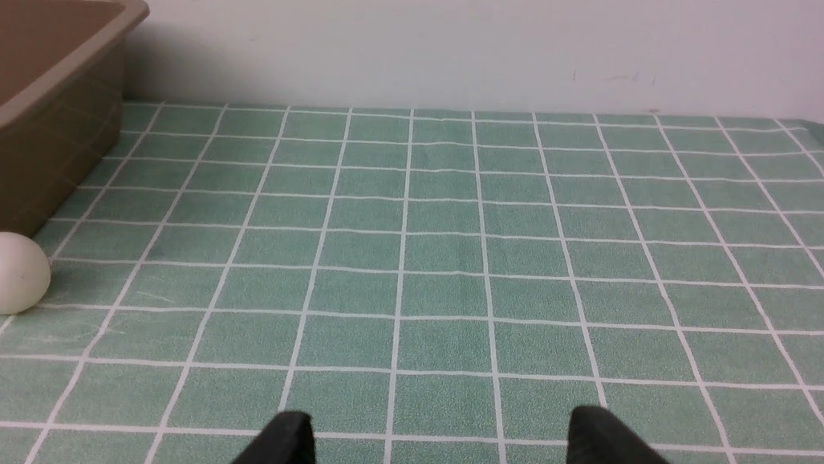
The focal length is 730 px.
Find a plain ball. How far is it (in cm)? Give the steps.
Pixel: (2, 263)
Edges: (4, 232), (4, 314)
Span in pixels = 314 - 232 = 82 px
Actual span ≈ 4.0 cm
Depth = focal length · actual span / span in pixels = 730 · 4.0 / 82 = 35.6 cm
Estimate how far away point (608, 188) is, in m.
0.486
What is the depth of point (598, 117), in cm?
57.4
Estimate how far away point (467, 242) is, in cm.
42.9
